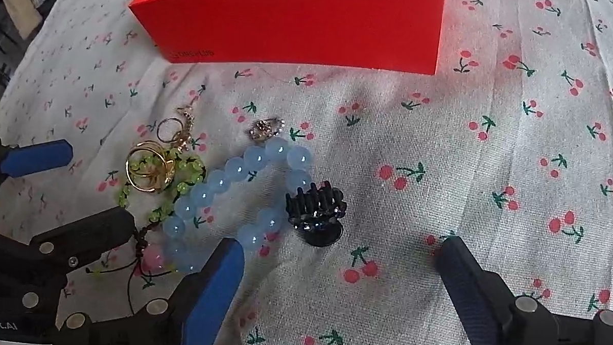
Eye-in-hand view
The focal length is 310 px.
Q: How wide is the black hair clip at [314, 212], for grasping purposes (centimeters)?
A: ~2.4cm
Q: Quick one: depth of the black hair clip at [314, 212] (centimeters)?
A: ~12.1cm
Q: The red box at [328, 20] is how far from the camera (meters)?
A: ~0.137m
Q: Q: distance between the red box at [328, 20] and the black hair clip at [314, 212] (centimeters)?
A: ~8.7cm
